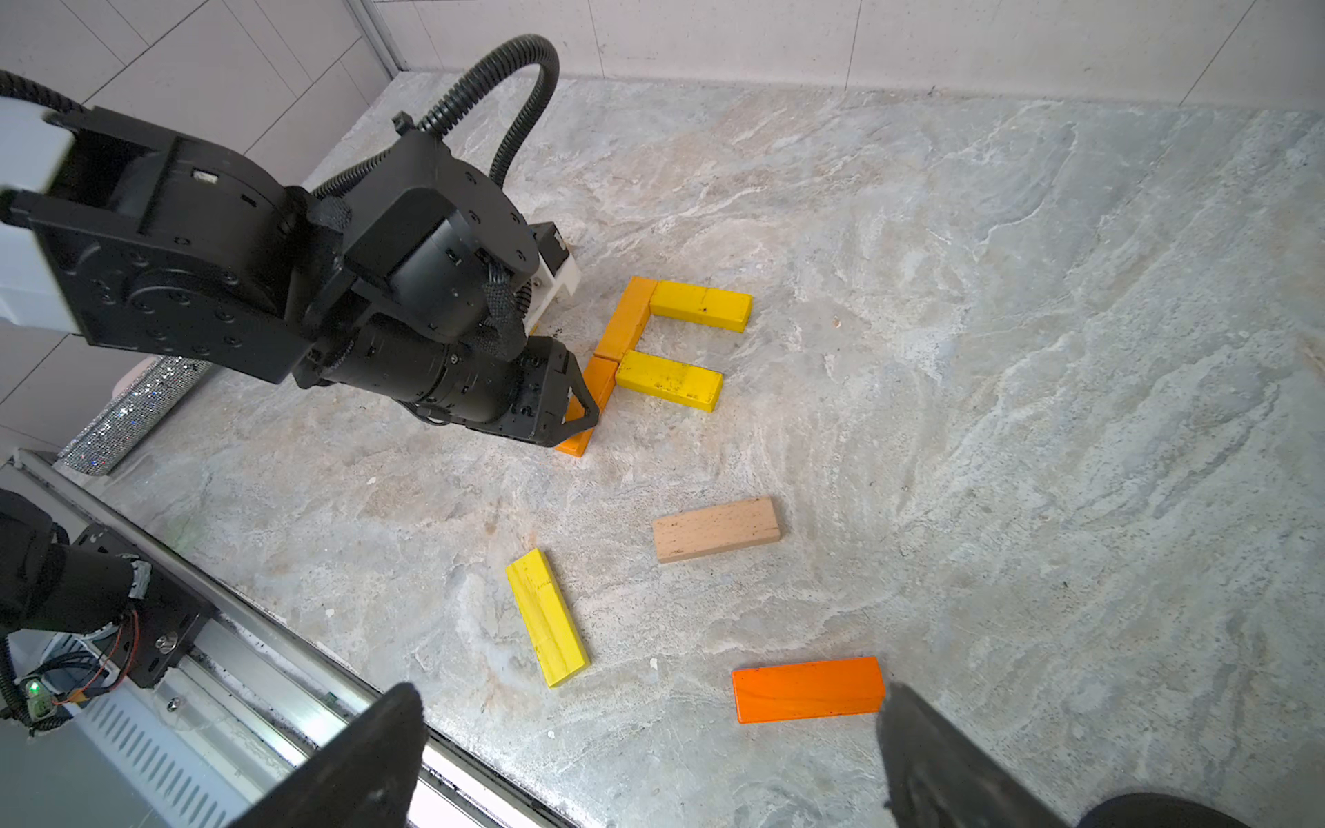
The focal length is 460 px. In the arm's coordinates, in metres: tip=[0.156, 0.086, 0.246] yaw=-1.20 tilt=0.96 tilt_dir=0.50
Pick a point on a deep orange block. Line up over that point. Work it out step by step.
Deep orange block: at (821, 688)
Spot straight below the gripper: (712, 704)
Offset right in the image ~ 0.068 m
Offset up in the image ~ 0.009 m
Image right, in the arm's axes = (cos(yaw), sin(yaw)) = (cos(-1.20), sin(-1.20)) = (0.362, -0.932)
Image up, in the arm's axes = (-sin(yaw), cos(yaw)) = (0.932, 0.362)
Move = offset right * image right + offset up * image up = 0.068 * (0.362, -0.932) + 0.009 * (0.932, 0.362) = (0.033, -0.060) m
New position = tip + move = (0.156, 0.086) + (0.033, -0.060) = (0.189, 0.026) m
Length of the move = sqrt(0.033**2 + (-0.060)**2) = 0.068 m
Lined up already (within 0.02 m)? 0.068 >= 0.02, so no
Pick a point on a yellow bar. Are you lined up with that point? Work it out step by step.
Yellow bar: at (720, 308)
Spot straight below the gripper: (712, 704)
Offset right in the image ~ 0.026 m
Offset up in the image ~ 0.290 m
Image right, in the arm's axes = (cos(yaw), sin(yaw)) = (cos(-1.20), sin(-1.20)) = (0.362, -0.932)
Image up, in the arm's axes = (-sin(yaw), cos(yaw)) = (0.932, 0.362)
Move = offset right * image right + offset up * image up = 0.026 * (0.362, -0.932) + 0.290 * (0.932, 0.362) = (0.280, 0.081) m
New position = tip + move = (0.156, 0.086) + (0.280, 0.081) = (0.436, 0.167) m
Length of the move = sqrt(0.280**2 + 0.081**2) = 0.291 m
Lined up (within 0.02 m)? 0.291 >= 0.02, so no
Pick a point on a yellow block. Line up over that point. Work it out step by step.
Yellow block: at (540, 602)
Spot straight below the gripper: (712, 704)
Offset right in the image ~ -0.120 m
Offset up in the image ~ 0.061 m
Image right, in the arm's axes = (cos(yaw), sin(yaw)) = (cos(-1.20), sin(-1.20)) = (0.362, -0.932)
Image up, in the arm's axes = (-sin(yaw), cos(yaw)) = (0.932, 0.362)
Move = offset right * image right + offset up * image up = -0.120 * (0.362, -0.932) + 0.061 * (0.932, 0.362) = (0.013, 0.134) m
New position = tip + move = (0.156, 0.086) + (0.013, 0.134) = (0.169, 0.220) m
Length of the move = sqrt(0.013**2 + 0.134**2) = 0.135 m
Lined up already (within 0.02 m)? 0.135 >= 0.02, so no
